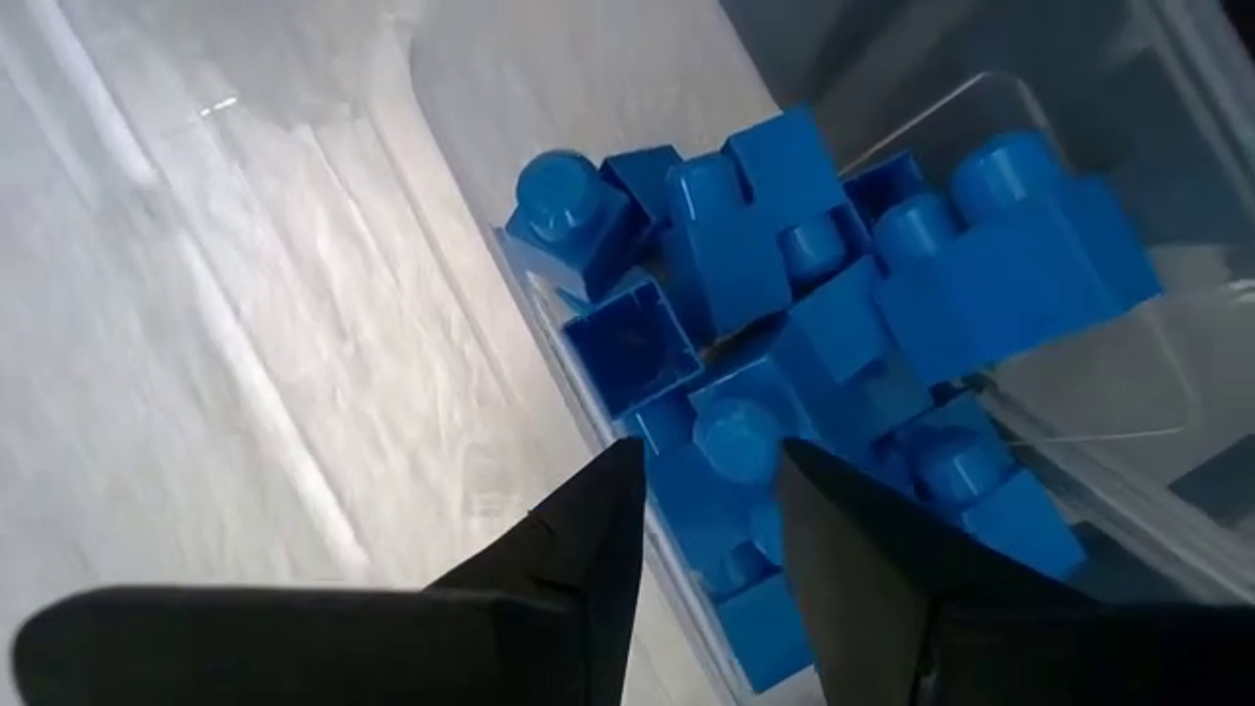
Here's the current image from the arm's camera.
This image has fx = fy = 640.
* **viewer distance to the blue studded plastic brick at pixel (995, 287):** 18.2 cm
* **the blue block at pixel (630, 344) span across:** 3.0 cm
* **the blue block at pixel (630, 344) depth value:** 18.6 cm
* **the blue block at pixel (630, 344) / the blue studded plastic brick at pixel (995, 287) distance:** 10.7 cm
